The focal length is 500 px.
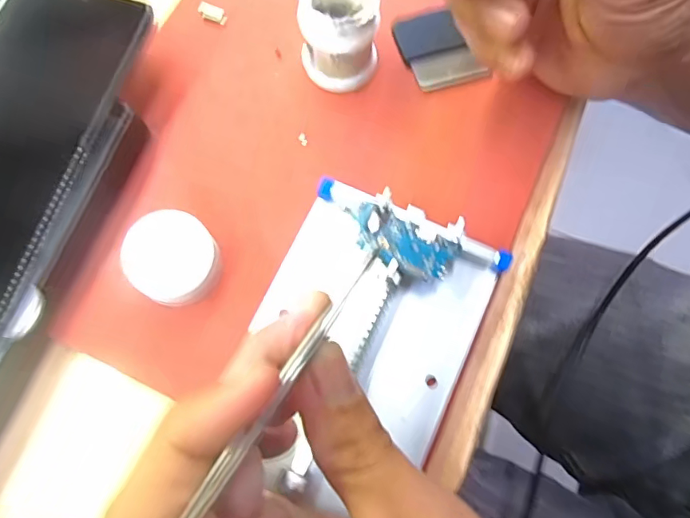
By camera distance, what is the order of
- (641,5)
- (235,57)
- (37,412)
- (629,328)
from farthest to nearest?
1. (629,328)
2. (235,57)
3. (37,412)
4. (641,5)

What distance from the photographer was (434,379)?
194 mm

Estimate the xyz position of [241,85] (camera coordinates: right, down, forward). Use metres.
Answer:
(-0.049, -0.082, 0.236)

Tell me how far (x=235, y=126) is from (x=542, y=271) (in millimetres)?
228

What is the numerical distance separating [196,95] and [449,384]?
0.170 m

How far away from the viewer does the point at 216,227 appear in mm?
210

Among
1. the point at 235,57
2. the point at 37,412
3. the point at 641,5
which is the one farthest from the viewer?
the point at 235,57

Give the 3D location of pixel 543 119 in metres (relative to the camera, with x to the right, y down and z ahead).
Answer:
(0.089, -0.063, 0.225)

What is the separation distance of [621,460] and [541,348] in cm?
10.3

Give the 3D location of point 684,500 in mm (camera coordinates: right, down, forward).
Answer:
(233, 166, 343)

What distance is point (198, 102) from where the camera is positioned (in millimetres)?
231

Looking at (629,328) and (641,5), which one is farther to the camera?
(629,328)

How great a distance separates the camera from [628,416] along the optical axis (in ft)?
1.095

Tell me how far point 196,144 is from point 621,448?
0.335 metres

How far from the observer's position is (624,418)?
33.5 cm

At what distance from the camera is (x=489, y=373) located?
0.204 meters

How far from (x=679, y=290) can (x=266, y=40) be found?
30.8cm

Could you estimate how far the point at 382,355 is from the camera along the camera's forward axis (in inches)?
7.67

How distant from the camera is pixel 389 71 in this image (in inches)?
9.34

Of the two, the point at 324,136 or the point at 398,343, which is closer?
the point at 398,343

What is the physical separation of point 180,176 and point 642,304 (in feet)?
0.990

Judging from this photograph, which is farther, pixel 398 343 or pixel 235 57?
pixel 235 57

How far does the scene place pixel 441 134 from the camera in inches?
8.78
